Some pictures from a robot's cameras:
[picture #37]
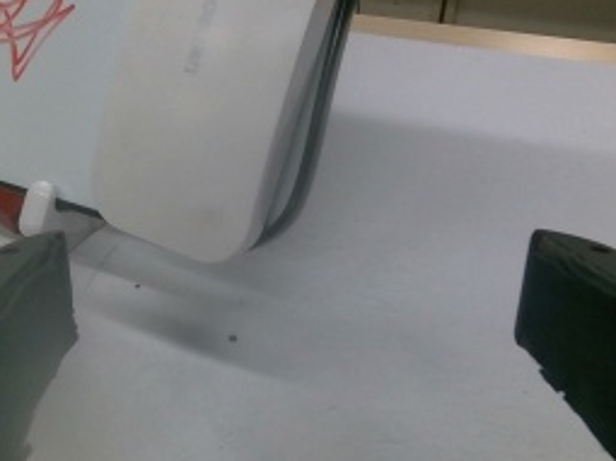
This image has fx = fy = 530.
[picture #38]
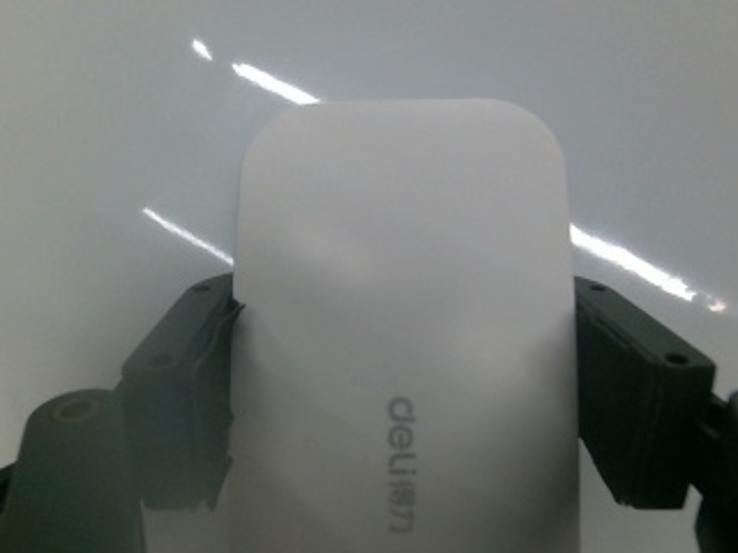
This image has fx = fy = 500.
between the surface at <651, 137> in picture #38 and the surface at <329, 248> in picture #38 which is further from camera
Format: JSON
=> {"result": "surface at <651, 137> in picture #38"}
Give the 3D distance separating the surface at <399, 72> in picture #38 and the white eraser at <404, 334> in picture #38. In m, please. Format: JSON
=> {"result_m": 0.071}
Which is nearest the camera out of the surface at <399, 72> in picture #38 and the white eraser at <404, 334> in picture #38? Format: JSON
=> {"result": "white eraser at <404, 334> in picture #38"}
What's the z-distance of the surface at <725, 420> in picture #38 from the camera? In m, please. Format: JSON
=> {"result_m": 0.065}
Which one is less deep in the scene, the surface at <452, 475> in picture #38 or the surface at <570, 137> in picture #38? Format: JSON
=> {"result": "surface at <452, 475> in picture #38"}
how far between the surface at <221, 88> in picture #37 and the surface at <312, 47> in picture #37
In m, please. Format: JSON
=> {"result_m": 0.030}
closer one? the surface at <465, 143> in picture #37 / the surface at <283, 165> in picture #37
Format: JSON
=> {"result": "surface at <283, 165> in picture #37"}
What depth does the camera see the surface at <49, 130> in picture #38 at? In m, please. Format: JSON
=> {"result_m": 0.124}
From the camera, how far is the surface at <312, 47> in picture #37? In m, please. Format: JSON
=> {"result_m": 0.155}
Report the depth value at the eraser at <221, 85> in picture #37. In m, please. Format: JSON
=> {"result_m": 0.151}
